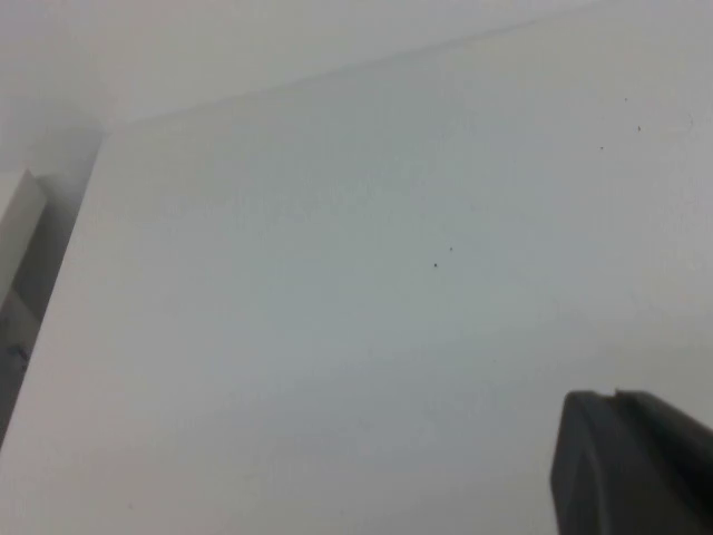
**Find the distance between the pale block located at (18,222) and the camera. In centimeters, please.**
Around 47.9 cm

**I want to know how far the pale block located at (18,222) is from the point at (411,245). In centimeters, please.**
Around 29.5 cm

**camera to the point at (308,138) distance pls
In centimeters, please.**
Around 46.3 cm

